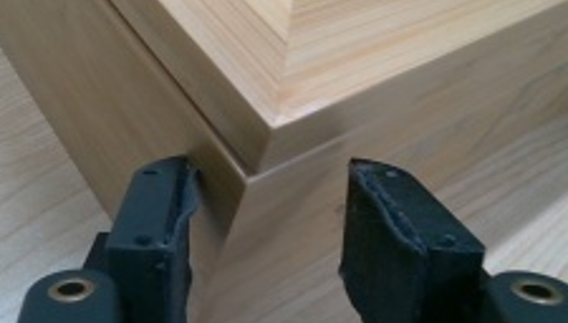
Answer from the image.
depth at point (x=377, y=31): 0.100 metres.
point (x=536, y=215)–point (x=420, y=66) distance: 0.135 metres.
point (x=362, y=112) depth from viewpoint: 0.096 metres.
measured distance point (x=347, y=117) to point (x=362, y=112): 0.004 metres.
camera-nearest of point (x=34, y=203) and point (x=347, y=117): Point (x=347, y=117).
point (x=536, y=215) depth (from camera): 0.210 metres.
